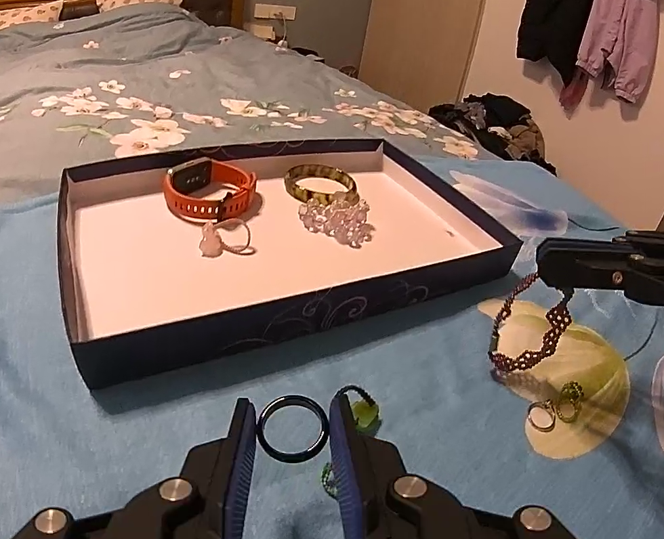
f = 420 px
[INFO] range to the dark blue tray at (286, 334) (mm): 210
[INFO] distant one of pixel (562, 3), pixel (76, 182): pixel (562, 3)
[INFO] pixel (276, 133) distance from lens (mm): 669
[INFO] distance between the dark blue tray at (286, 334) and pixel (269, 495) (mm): 85
